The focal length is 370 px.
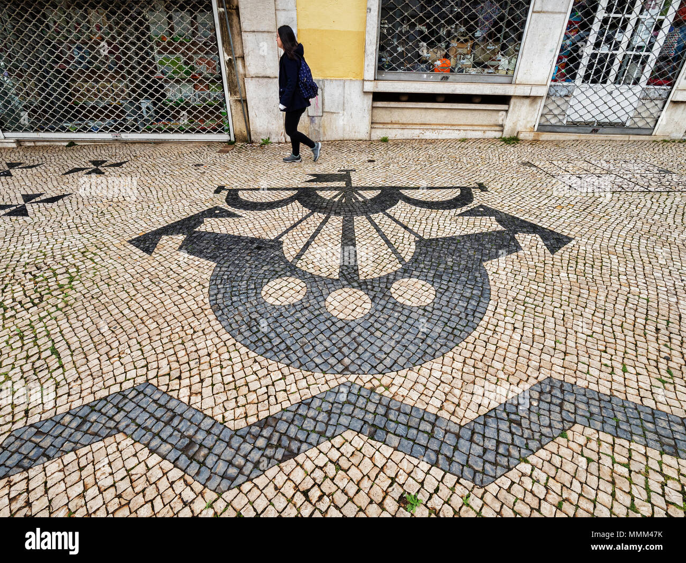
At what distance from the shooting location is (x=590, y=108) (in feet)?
24.9

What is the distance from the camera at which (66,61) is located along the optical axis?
6.96 metres

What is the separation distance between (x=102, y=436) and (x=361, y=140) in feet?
22.9

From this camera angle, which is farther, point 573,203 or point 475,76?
point 475,76

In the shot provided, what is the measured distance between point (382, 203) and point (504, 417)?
3.30 metres

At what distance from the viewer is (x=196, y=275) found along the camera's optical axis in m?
3.50

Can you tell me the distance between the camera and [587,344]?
273 centimetres

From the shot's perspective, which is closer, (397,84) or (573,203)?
(573,203)

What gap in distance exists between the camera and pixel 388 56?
706 centimetres

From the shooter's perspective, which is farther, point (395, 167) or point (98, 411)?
point (395, 167)

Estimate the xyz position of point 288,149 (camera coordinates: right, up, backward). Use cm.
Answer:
(-107, 257, -713)

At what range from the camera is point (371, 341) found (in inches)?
108

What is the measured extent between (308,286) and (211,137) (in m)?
5.62

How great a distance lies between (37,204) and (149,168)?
174cm

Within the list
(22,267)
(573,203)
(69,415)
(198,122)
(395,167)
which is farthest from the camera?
(198,122)

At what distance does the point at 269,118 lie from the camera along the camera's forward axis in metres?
7.16

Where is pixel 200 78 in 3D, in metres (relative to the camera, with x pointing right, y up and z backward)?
(-2.75, 3.90, -7.03)

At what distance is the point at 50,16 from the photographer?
6571 millimetres

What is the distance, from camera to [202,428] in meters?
2.19

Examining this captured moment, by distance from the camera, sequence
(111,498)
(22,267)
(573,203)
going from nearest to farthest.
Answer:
(111,498)
(22,267)
(573,203)

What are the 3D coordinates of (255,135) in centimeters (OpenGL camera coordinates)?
(-177, 295, -737)

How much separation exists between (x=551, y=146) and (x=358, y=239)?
18.8ft

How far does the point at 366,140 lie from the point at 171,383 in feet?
21.6
